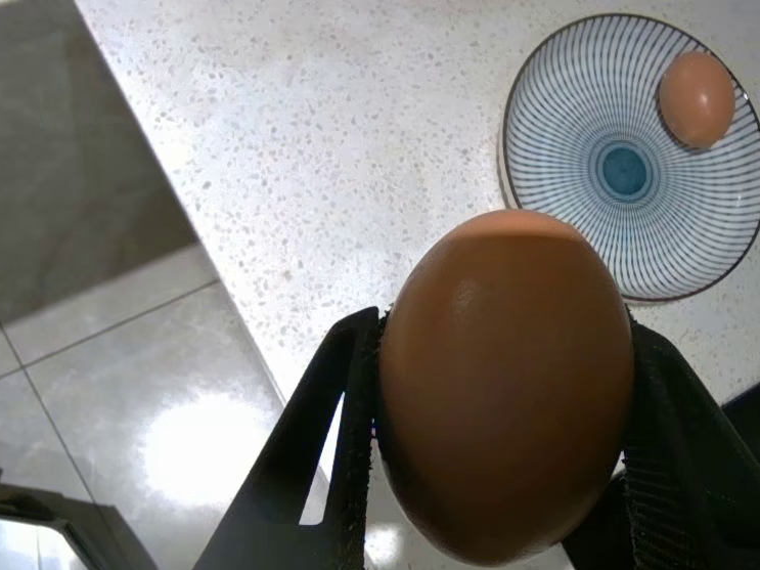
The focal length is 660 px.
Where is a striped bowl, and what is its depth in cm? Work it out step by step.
Location: (662, 201)
Edge pixels: (527, 61), (752, 242)
Apparent size = sqrt((752 - 527)**2 + (242 - 61)**2) = 289 px
Actual size ~ 17.9 cm
Depth = focal length * actual size / apparent size = 660 * 17.9 / 289 = 40.9 cm
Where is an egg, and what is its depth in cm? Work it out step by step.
Location: (699, 105)
Edge pixels: (697, 51), (697, 147)
Apparent size = 147 - 51 = 96 px
Actual size ~ 5.7 cm
Depth = focal length * actual size / apparent size = 660 * 5.7 / 96 = 39.2 cm
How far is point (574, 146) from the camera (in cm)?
39.9
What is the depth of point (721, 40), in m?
0.452
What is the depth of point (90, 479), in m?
1.105
